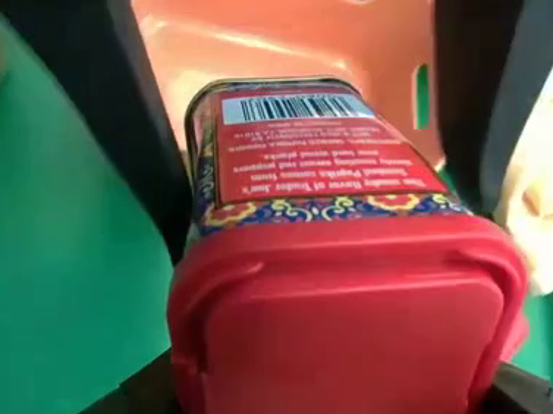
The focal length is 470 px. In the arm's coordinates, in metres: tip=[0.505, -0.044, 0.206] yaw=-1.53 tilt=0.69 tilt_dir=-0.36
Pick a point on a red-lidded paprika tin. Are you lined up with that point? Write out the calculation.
Red-lidded paprika tin: pixel (311, 220)
Where the gripper would land, going straight down: (322, 347)
Error right in the image ≈ -0.023 m
Error up in the image ≈ 0.010 m
Image right, in the arm's axes = (cos(yaw), sin(yaw)) = (cos(-1.53), sin(-1.53)) = (0.041, -0.999)
Image up, in the arm's axes = (-sin(yaw), cos(yaw)) = (0.999, 0.041)
Move = error right · image right + error up · image up = -0.023 · (0.041, -0.999) + 0.010 · (0.999, 0.041) = (0.009, 0.023) m
Target = tip + move = (0.505, -0.044) + (0.009, 0.023) = (0.514, -0.021) m
Length of the move = √(0.009² + 0.023²) = 0.025 m
Lined up (within 0.02 m)? 0.025 ≥ 0.02, so no
